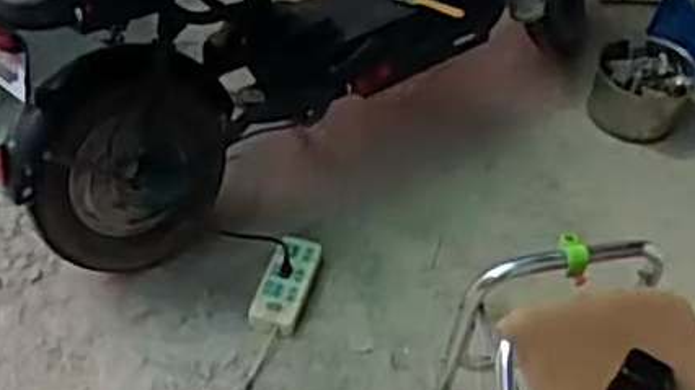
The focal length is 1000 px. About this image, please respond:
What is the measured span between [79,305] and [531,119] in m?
0.925

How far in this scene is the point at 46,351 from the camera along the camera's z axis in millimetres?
1584

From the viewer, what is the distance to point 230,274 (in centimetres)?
170.9

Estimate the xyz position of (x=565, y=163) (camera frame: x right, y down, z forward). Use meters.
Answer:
(0.413, -0.059, 1.938)

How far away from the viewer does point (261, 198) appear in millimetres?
1797

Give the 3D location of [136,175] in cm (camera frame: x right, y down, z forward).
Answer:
(-33.6, -3.1, 157.4)

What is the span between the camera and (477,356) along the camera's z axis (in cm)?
144.9

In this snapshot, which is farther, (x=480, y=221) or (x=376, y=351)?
(x=480, y=221)

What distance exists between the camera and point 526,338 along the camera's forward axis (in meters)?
1.215

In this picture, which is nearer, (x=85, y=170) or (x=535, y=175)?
(x=85, y=170)

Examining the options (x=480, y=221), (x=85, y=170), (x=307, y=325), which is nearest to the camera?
(x=85, y=170)

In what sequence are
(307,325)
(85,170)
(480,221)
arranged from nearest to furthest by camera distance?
(85,170) < (307,325) < (480,221)

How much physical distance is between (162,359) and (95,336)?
0.393ft

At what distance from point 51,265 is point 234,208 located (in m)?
0.330

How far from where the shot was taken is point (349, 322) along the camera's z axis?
1701 mm

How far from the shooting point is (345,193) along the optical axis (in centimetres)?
182.3

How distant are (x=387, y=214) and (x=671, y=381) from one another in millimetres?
699

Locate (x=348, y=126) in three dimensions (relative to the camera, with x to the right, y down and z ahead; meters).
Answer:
(0.001, -0.127, 1.864)

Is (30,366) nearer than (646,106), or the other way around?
(30,366)

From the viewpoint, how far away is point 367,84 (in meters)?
1.737

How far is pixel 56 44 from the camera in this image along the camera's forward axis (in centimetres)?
154.2

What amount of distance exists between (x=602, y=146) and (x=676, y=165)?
0.487ft

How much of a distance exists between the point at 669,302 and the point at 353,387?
522mm
